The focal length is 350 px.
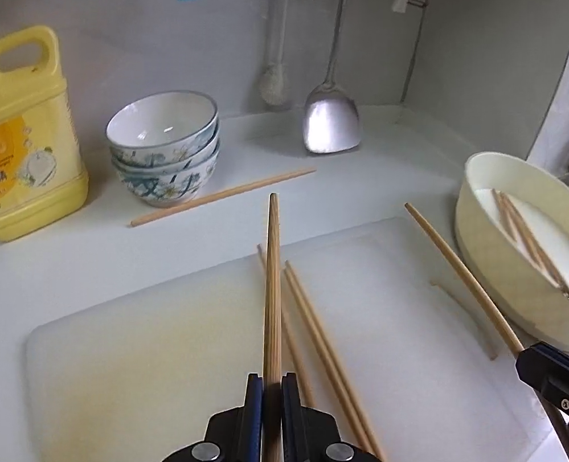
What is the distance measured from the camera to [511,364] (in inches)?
9.84

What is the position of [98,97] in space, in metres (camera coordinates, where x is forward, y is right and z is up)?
(0.361, -0.220, 0.172)

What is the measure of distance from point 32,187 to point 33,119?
0.247 ft

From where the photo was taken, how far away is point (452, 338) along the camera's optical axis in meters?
0.265

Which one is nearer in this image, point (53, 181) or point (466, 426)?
point (466, 426)

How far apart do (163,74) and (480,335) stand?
0.453 metres

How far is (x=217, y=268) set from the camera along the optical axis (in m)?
0.294

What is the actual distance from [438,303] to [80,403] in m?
0.307

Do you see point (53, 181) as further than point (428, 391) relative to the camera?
Yes

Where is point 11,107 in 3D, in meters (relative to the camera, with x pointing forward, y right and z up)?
(0.238, -0.247, 0.130)

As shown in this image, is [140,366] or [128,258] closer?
[140,366]

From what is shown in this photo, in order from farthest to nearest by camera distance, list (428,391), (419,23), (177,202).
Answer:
(419,23), (177,202), (428,391)

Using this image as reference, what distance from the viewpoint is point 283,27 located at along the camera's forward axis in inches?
16.40

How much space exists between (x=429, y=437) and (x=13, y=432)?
31.2cm

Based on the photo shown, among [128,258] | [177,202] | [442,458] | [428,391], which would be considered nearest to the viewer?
[442,458]

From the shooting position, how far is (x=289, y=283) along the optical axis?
0.939ft

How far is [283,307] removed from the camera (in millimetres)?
268

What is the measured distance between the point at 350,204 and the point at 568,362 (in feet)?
1.016

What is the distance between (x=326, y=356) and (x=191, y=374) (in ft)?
0.316

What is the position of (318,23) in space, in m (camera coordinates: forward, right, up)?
(0.441, 0.051, 0.304)

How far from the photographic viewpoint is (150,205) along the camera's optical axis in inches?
14.68

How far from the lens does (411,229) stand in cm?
37.0

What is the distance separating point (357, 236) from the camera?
1.135ft
